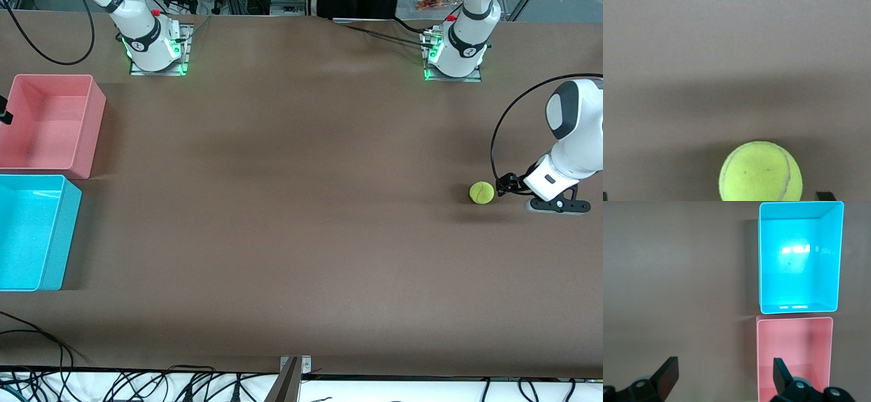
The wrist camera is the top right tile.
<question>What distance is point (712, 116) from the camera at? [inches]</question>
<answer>12.3 inches or so.</answer>
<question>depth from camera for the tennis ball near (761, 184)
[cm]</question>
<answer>Somewhere near 26.6 centimeters.</answer>
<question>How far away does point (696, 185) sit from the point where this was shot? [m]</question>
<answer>The depth is 0.326 meters.</answer>
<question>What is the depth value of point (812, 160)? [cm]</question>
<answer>Approximately 31.7 centimeters.</answer>
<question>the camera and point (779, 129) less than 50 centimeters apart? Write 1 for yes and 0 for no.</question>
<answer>1</answer>
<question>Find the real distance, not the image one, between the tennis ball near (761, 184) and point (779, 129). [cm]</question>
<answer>It's about 6.2 centimeters.</answer>
